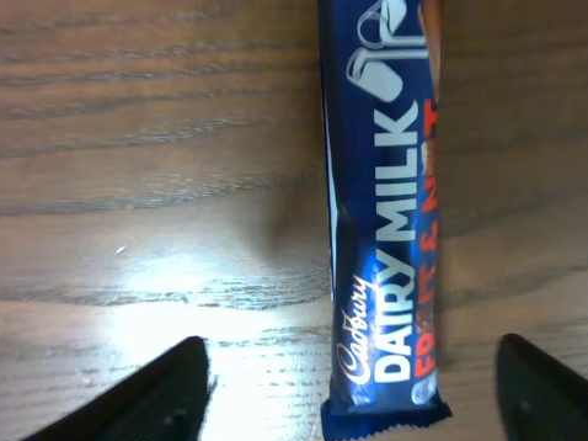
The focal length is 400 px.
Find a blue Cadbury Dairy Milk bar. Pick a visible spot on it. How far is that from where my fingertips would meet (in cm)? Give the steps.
Where the fingertips would meet: pixel (346, 366), depth ≈ 9.5 cm
Blue Cadbury Dairy Milk bar: pixel (380, 222), depth ≈ 9.4 cm
Forward = object depth - fingertip depth = 9.4 - 9.5 = -0.1 cm
Right of the fingertips ≈ 0.8 cm
Down from the fingertips ≈ -3.4 cm
Distance = sqrt(forward^2 + right^2 + down^2) = sqrt((-0.1)^2 + 0.8^2 + (-3.4)^2) = 3.5 cm
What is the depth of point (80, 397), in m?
0.13
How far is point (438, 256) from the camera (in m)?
0.12
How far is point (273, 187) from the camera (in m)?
0.12
